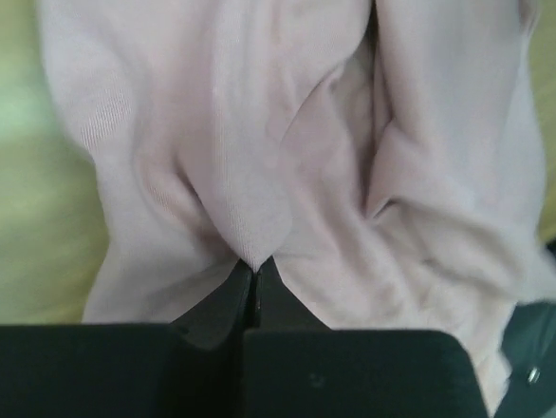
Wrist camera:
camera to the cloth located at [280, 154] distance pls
around 15.5 cm
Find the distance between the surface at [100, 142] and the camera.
around 12.5 cm
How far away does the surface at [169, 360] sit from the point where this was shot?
around 3.8 cm
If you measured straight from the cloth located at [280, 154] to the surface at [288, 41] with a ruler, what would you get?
around 4.4 cm
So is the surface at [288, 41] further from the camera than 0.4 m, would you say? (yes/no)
no
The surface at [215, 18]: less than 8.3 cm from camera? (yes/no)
no
